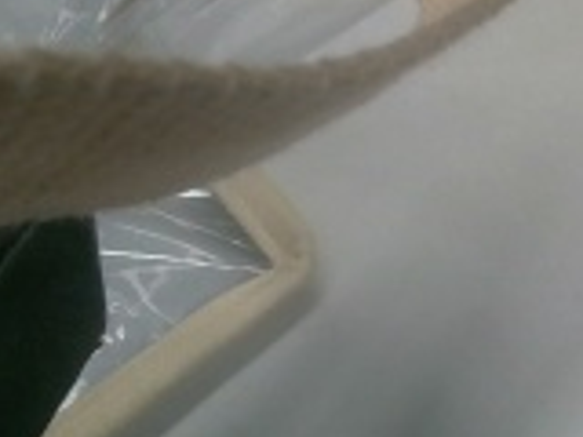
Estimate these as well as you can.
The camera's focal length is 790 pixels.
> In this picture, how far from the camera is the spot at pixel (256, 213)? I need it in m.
0.175 m
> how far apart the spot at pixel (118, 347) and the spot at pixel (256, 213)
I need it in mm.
40 mm
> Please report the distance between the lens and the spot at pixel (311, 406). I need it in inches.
6.2 in
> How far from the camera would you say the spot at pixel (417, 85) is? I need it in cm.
21.2 cm
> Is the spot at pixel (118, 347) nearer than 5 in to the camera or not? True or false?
false
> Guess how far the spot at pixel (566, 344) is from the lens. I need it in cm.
17.0 cm
